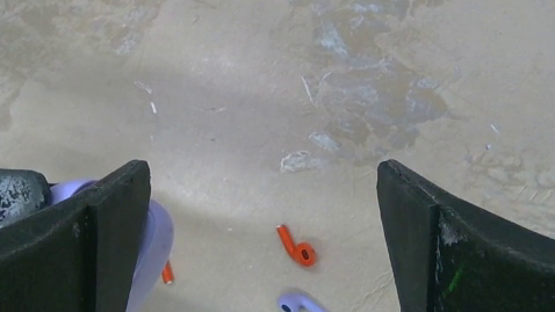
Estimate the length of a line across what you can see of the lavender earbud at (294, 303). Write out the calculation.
Actual span ~ 3.0 cm
Edge pixels: (277, 300), (325, 310)
Span in pixels = sqrt((325 - 277)**2 + (310 - 300)**2) = 49 px
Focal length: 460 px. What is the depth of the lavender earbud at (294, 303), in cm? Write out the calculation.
Distance = focal length * actual span / span in pixels = 460 * 3.0 / 49 = 28.2 cm
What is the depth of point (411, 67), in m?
0.310
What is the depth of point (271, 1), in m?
0.341
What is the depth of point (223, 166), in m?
0.318
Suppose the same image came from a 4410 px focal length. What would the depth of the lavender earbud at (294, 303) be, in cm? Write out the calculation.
Distance = focal length * actual span / span in pixels = 4410 * 3.0 / 49 = 270.0 cm
